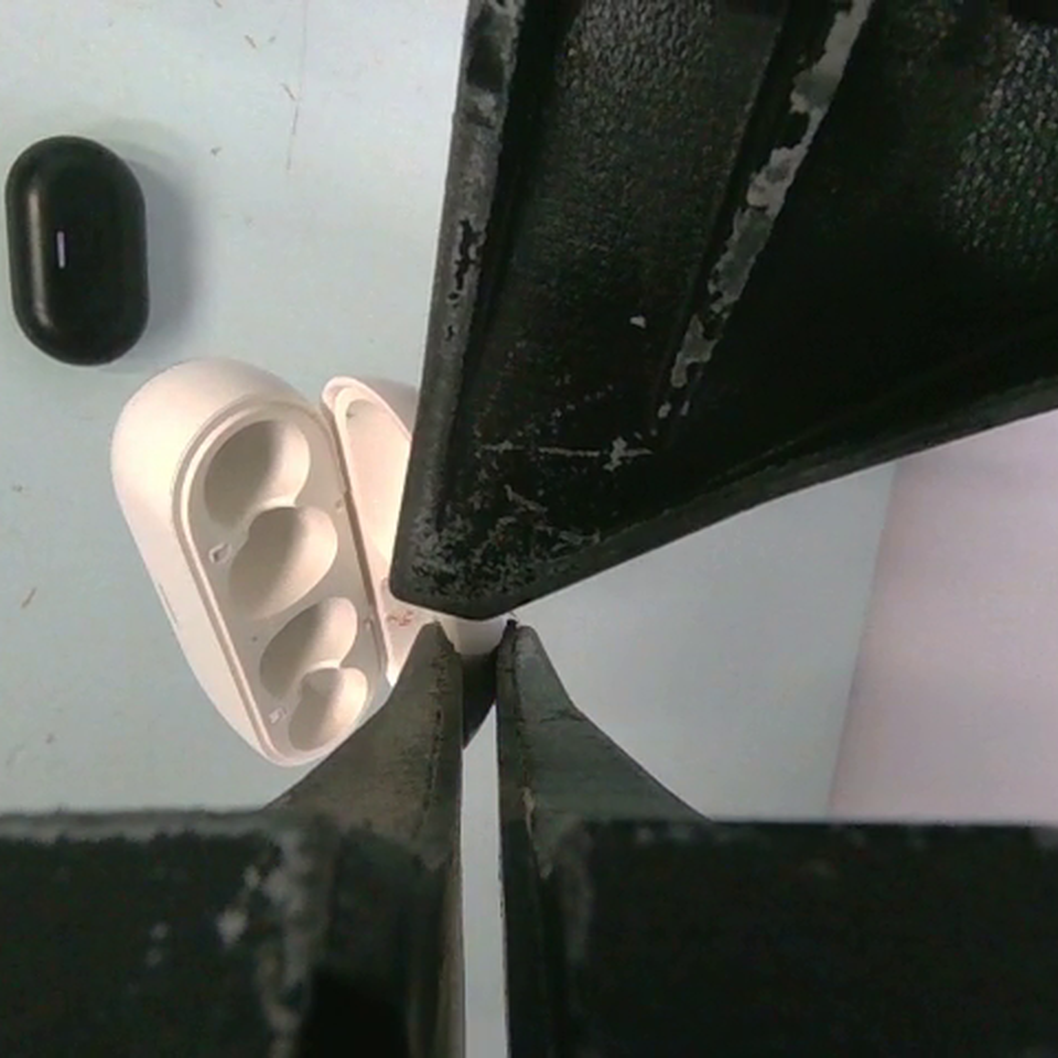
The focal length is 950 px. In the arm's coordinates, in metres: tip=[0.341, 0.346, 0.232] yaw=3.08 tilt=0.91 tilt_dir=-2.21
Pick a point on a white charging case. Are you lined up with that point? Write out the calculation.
White charging case: at (261, 474)
Spot straight below the gripper: (120, 499)
Offset right in the image ≈ -0.039 m (measured in the arm's xy plane; from this camera angle, the point appears right of the landing spot)
Offset up in the image ≈ 0.030 m
Image right, in the arm's axes = (cos(yaw), sin(yaw)) = (cos(3.08), sin(3.08)) = (-0.998, 0.062)
Image up, in the arm's axes = (-sin(yaw), cos(yaw)) = (-0.062, -0.998)
Move = offset right × image right + offset up × image up = -0.039 × (-0.998, 0.062) + 0.030 × (-0.062, -0.998) = (0.037, -0.032) m
New position = tip + move = (0.341, 0.346) + (0.037, -0.032) = (0.378, 0.314) m
Length of the move = √(0.037² + (-0.032)²) = 0.049 m
Lined up (within 0.02 m)? 0.049 ≥ 0.02, so no
